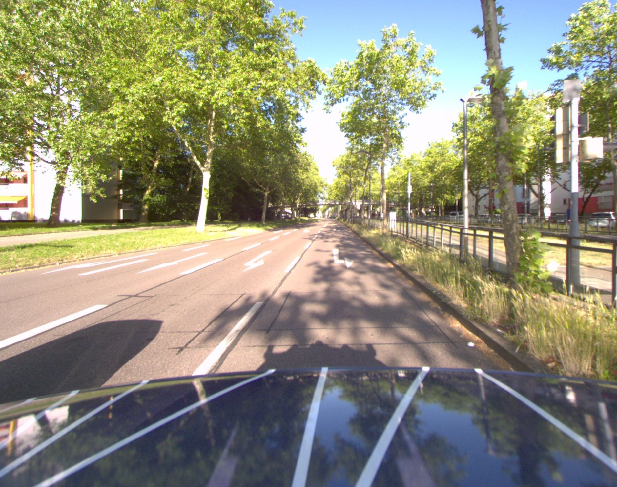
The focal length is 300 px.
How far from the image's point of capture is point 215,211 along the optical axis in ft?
148

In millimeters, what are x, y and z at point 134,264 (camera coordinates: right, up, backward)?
(-6458, -764, -11626)

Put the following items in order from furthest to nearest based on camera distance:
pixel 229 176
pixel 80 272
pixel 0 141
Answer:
pixel 229 176
pixel 0 141
pixel 80 272

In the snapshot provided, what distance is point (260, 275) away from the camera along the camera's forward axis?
29.5ft

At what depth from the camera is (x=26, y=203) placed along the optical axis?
37.3 metres

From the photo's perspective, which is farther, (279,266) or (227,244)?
(227,244)

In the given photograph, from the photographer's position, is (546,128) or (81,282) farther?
(546,128)

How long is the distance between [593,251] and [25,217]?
157ft

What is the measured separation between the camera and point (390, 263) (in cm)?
916

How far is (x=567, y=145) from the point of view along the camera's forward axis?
521cm

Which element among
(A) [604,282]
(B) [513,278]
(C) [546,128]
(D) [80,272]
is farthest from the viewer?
(C) [546,128]

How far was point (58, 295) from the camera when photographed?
743 centimetres

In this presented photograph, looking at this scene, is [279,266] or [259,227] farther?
[259,227]

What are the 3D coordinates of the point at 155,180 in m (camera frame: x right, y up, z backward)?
(-15.58, 6.55, -30.93)

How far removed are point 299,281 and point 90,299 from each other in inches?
184

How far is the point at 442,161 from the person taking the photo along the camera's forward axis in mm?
40360

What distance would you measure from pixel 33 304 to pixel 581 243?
35.7ft

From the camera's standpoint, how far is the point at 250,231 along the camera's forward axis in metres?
29.8

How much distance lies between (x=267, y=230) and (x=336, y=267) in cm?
2442

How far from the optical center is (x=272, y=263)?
36.5 ft

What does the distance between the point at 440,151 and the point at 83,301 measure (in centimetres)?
4093

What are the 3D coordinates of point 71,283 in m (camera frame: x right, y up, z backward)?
(-6.46, -1.06, -8.67)

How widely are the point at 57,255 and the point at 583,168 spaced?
16.4 meters
